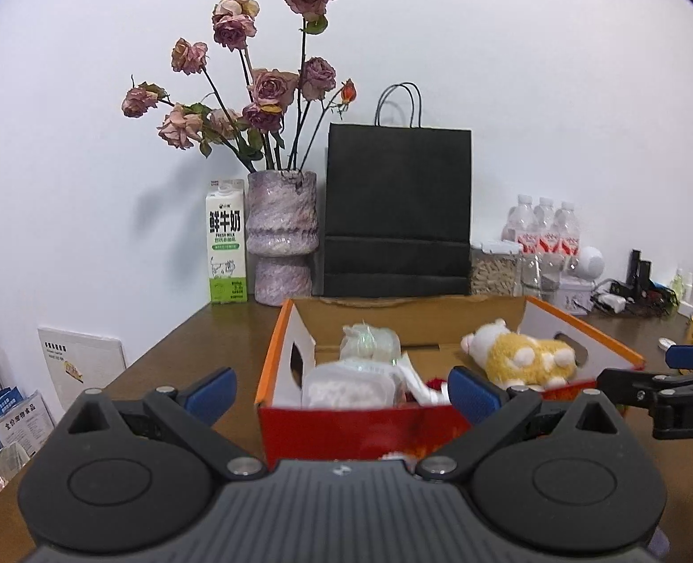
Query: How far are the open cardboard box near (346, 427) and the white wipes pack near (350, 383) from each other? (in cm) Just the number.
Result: 5.6
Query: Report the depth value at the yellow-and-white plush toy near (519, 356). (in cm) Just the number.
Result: 28.0
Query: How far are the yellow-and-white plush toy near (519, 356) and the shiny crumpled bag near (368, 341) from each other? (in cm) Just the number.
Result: 14.9
